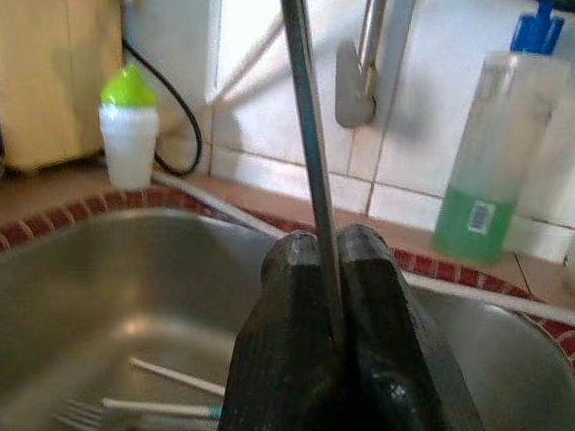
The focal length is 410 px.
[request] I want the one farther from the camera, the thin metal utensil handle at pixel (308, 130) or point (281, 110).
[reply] Point (281, 110).
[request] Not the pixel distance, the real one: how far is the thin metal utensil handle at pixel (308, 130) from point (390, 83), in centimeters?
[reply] About 35.8 centimeters.
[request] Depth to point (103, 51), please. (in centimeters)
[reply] About 41.7 centimeters.
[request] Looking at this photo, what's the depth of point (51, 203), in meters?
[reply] About 0.354 meters.
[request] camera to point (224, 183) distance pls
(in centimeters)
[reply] About 45.9 centimeters.
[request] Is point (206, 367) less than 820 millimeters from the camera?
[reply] Yes.
